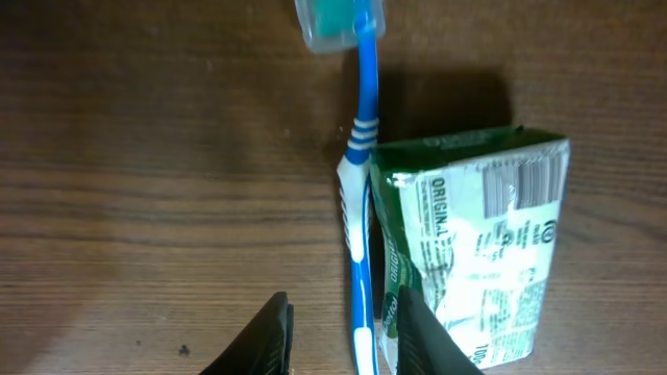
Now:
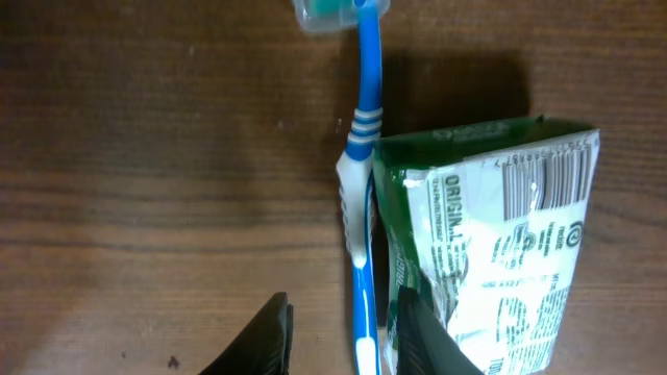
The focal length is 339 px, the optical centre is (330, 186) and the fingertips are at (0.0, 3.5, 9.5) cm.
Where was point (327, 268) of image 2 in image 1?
[328, 262]
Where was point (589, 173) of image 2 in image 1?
[560, 177]
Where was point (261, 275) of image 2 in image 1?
[268, 269]
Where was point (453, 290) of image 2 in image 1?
[441, 281]
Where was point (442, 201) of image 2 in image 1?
[429, 201]
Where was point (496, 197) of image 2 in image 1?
[477, 197]
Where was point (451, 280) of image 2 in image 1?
[439, 272]
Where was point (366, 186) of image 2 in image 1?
[364, 188]
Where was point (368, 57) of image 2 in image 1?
[366, 73]
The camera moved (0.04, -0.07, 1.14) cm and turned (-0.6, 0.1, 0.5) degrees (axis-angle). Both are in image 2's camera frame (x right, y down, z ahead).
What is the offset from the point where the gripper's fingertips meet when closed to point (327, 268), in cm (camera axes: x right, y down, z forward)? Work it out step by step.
Same point in image 1: (328, 262)
Lens distortion: small, but the point shifts too little to triangulate reliably
Estimated depth ~ 12.5 cm
Right of the camera = (x - centre x) * depth / focal length = (327 - 330) * 12.5 / 339 = -0.1 cm
Down from the camera = (y - centre y) * depth / focal length = (268 - 186) * 12.5 / 339 = 3.0 cm
From the fingertips = (right, down, depth) - fingertips = (-0.1, 3.0, 12.5) - (0.0, 3.5, 9.5) = (-0.1, -0.5, 3.0) cm
If I closed now, would that point be between the fingertips? no
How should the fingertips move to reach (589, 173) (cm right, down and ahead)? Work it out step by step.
Same point in image 1: (560, 177)
Lens distortion: small
Corrected for the turn = (560, 177) rotated by (0.6, -0.1, -0.5) degrees = (559, 171)
Parallax in x = 559 - 589 = -30 px
Pixels from centre = 559 - 330 = 229 px
Depth = (focal length * move right - pixels from centre * move ahead) / parallax = (339 * 0.04 - 229 * 1.14) / (-30) = (13.56 - 261.06) / (-30) = -247.5 / (-30) = 8.2 cm
Right of the camera = (x - centre x) * depth / focal length = (589 - 330) * 8.2 / 339 = 6.3 cm
Down from the camera = (y - centre y) * depth / focal length = (173 - 186) * 8.2 / 339 = -0.3 cm
From the fingertips = (right, down, depth) - fingertips = (6.3, -0.3, 8.2) - (0.0, 3.5, 9.5) = (6.3, -3.8, -1.3) cm
If I closed now, would that point be between the fingertips? no
